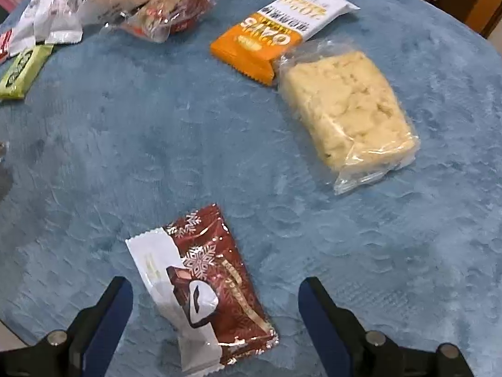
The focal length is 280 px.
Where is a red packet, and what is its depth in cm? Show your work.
Position in the image: (190, 266)
Opposite edges: (159, 311), (247, 273)
Size in the image = sqrt((247 - 159)^2 + (311 - 273)^2) = 96 px
Actual size ≈ 4.9 cm
Distance = focal length * actual size / size in the image = 280 * 4.9 / 96 = 14.3 cm
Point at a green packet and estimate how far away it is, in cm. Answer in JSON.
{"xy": [16, 83], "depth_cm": 18.8}
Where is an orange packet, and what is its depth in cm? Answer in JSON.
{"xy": [251, 45], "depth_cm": 16.0}
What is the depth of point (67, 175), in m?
0.173
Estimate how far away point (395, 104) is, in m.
0.129
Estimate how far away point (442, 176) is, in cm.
14.1
